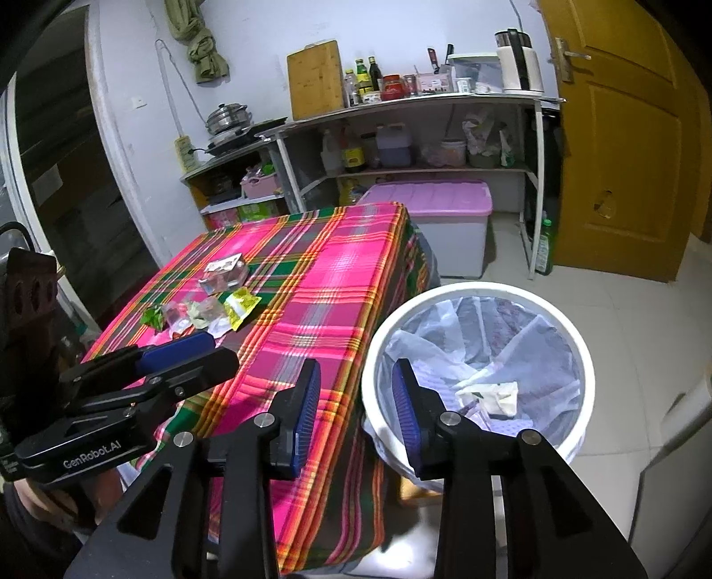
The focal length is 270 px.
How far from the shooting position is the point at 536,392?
0.270m

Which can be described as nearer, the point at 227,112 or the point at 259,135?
the point at 259,135

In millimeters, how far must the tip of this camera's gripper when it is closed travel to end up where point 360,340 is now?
139

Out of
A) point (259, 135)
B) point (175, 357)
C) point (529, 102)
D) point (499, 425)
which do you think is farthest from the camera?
point (259, 135)

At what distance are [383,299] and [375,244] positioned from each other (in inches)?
4.27

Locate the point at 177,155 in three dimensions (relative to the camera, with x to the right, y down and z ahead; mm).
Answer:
(-1023, -835, 1174)

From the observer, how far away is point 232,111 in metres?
1.237

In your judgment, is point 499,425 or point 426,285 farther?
point 426,285

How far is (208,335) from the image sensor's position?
0.167 metres

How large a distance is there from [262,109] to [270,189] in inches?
27.68

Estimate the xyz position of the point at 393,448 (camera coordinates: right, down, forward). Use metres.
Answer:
(0.032, 0.121, 0.199)

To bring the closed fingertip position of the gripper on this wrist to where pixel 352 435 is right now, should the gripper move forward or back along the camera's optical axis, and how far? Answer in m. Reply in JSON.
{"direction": "forward", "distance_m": 0.096}

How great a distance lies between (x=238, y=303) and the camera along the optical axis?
32.5 centimetres

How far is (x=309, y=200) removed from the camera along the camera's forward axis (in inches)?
49.55

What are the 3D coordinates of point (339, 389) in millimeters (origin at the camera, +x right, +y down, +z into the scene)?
(-13, 77, 227)

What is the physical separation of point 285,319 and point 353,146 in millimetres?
1170

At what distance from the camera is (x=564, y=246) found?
2.943 ft

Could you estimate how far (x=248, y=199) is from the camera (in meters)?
1.254

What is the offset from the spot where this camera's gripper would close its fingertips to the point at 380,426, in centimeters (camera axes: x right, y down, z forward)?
(2.2, 7.2, 8.8)

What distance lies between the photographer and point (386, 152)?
1.140 m

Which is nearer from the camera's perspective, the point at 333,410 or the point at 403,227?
the point at 333,410

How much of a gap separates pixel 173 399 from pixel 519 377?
1.232 feet

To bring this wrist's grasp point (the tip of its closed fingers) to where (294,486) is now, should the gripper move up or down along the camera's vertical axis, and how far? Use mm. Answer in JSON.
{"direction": "down", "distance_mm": 100}

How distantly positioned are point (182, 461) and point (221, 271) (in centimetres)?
37.6

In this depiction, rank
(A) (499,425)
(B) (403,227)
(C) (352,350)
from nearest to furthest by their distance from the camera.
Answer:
(C) (352,350)
(A) (499,425)
(B) (403,227)

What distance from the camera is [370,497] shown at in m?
0.243

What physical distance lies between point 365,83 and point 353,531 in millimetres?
1498
